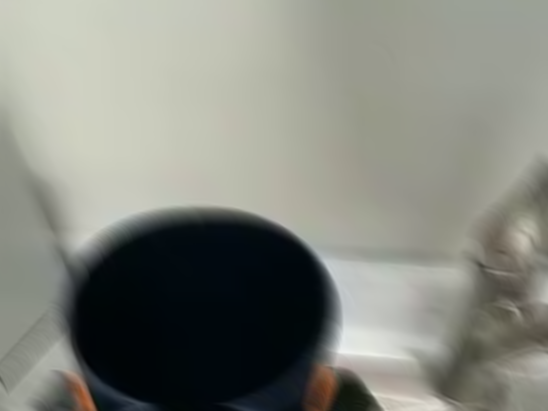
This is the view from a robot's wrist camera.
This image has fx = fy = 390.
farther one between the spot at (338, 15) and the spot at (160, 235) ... spot at (338, 15)
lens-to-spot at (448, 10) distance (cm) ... 38.0
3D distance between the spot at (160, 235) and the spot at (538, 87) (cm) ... 38.0
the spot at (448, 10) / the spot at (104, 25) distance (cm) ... 31.5
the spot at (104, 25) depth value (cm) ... 42.5
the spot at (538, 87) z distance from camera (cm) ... 39.3
